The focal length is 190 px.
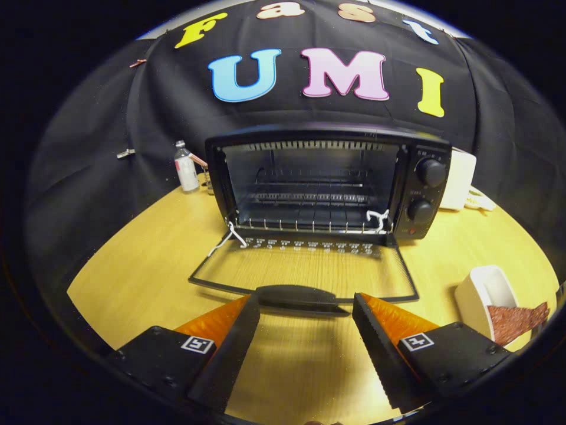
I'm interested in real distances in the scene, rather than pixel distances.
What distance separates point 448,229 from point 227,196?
1.368ft

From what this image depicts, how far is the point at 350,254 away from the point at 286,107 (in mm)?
694

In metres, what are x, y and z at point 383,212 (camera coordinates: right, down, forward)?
(0.144, -0.002, 0.252)

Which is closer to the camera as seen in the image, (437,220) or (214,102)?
(437,220)

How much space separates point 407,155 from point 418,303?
0.212 meters

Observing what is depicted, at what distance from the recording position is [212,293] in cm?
21.9

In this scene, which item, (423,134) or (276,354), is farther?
(423,134)

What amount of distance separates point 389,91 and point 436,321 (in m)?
0.880

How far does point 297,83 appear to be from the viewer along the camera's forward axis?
0.608 meters

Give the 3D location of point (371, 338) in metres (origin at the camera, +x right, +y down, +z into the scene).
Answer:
(0.050, 0.085, 0.081)

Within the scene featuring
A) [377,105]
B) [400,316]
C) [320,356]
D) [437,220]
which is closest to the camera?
[400,316]

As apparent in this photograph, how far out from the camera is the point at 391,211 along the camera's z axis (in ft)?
0.791

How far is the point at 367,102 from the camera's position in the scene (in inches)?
23.69

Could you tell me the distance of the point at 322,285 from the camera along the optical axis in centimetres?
21.8

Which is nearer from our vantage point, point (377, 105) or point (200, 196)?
point (200, 196)

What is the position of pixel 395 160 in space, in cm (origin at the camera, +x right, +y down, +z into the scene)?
(14.2, -7.9, 20.8)

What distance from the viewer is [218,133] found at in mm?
740

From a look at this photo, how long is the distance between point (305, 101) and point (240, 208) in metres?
0.615

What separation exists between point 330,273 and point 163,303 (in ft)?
0.784

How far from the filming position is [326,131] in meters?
0.193

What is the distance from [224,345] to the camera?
7.2 centimetres

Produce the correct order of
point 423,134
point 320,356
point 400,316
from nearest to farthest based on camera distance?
1. point 400,316
2. point 320,356
3. point 423,134

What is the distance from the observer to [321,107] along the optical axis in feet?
2.128
